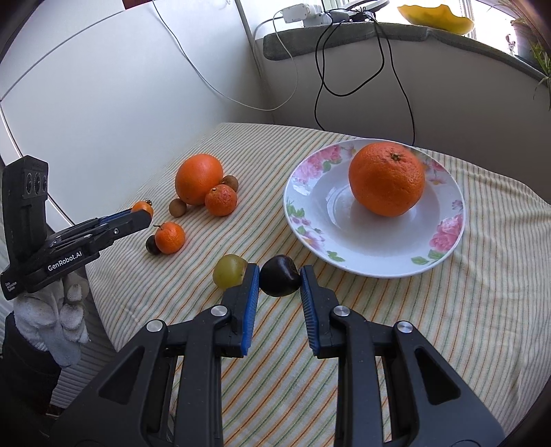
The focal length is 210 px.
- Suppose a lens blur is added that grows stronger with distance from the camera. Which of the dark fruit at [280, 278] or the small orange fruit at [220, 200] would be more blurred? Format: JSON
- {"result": "the small orange fruit"}
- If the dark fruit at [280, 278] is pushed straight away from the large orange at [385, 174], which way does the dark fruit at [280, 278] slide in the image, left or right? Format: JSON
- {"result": "left"}
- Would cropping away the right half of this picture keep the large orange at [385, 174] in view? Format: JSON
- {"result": "no"}
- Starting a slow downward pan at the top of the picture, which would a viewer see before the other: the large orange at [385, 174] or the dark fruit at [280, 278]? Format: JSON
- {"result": "the large orange"}
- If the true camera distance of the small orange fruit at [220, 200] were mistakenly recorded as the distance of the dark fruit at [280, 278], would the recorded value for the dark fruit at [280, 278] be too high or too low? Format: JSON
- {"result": "too high"}
